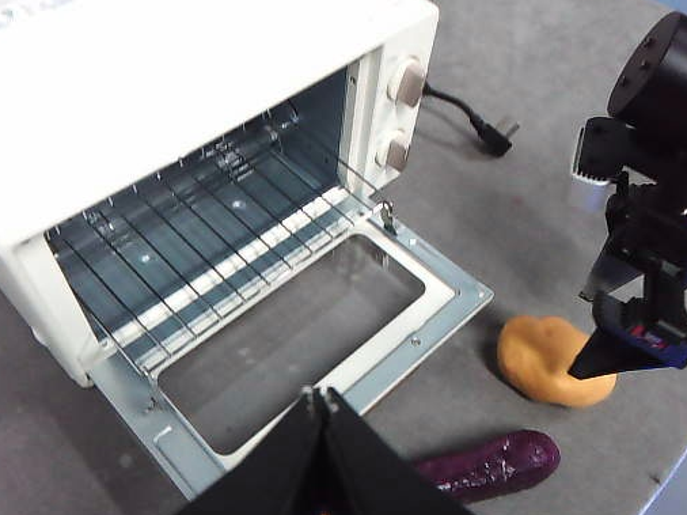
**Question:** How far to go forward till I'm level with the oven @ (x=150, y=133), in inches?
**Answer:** 11.0 in

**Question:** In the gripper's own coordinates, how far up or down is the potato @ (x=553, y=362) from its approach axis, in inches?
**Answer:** down: 5.9 in

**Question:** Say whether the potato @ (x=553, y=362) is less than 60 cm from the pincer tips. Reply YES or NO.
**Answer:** YES

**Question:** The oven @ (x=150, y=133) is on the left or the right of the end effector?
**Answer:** left

